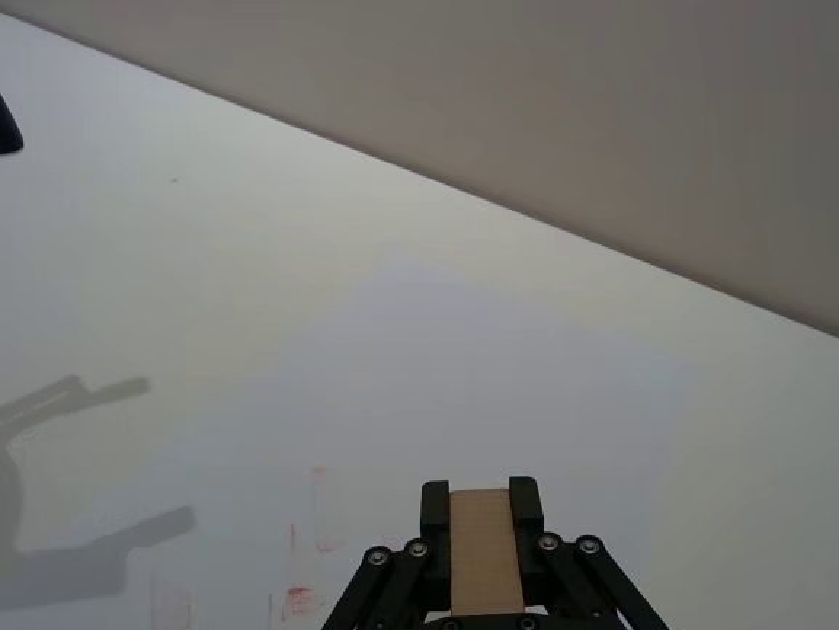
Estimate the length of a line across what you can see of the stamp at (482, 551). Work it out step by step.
Actual span ≈ 1.8 cm
Edge pixels: (451, 552), (517, 551)
Span in the image = √((517 − 451)² + (552 − 551)²) = 66 px
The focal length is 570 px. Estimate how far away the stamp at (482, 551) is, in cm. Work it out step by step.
Depth = focal length × actual span / span in the image = 570 × 1.8 / 66 = 15.5 cm
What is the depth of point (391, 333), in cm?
34.1
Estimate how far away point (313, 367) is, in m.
0.311
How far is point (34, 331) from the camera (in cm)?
29.9
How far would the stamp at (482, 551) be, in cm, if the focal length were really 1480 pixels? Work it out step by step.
Depth = focal length × actual span / span in the image = 1480 × 1.8 / 66 = 40.4 cm
